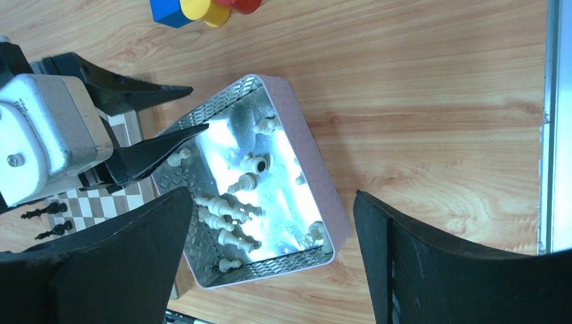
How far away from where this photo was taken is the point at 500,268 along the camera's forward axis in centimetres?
4.8

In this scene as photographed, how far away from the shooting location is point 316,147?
0.272 metres

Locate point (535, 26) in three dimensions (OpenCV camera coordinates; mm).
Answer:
(168, -89, 191)

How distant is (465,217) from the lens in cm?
23.0

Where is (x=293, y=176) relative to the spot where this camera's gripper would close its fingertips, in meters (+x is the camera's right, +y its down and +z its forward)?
(0.016, -0.002, 0.139)

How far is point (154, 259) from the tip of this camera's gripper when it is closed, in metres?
0.063

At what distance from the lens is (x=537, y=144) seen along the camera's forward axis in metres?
0.202

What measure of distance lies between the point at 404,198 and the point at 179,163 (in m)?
0.249

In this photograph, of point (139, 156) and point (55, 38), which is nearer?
point (139, 156)

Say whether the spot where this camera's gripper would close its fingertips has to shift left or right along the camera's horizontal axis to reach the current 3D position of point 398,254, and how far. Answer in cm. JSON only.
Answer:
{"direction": "right", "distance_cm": 4.2}

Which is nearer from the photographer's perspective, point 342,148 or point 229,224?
point 342,148

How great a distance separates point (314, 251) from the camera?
284 millimetres

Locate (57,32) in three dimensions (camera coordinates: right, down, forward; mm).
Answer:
(-337, -191, 429)

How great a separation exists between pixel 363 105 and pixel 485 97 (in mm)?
88

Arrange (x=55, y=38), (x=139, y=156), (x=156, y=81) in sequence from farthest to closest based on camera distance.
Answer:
(x=55, y=38) → (x=156, y=81) → (x=139, y=156)

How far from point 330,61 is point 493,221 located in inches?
7.24

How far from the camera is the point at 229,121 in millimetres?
312

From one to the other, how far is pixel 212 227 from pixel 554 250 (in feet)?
0.993

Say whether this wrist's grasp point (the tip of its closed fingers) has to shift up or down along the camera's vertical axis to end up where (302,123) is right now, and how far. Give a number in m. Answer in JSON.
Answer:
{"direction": "up", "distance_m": 0.052}

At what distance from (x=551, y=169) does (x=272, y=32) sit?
24.7 cm

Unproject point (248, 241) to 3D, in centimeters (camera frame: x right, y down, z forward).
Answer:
(-3.9, 9.2, 32.7)

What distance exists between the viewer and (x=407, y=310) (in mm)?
85

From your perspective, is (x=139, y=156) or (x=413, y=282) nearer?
(x=413, y=282)

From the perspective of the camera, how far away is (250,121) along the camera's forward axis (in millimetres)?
300

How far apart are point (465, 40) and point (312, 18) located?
0.123 metres

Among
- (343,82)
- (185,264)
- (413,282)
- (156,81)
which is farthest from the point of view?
(185,264)

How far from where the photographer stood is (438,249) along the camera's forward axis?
72mm
